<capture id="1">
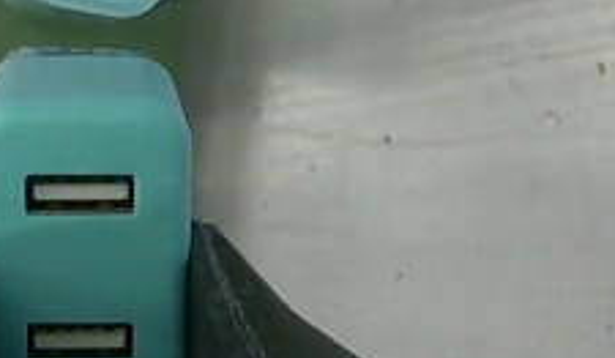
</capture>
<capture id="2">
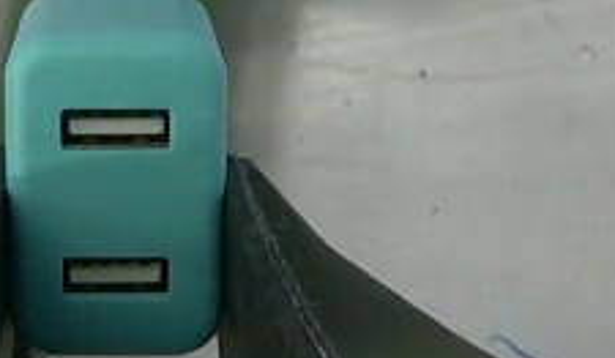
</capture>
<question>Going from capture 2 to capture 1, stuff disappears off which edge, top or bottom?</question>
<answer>Bottom.</answer>
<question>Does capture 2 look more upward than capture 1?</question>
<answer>No.</answer>
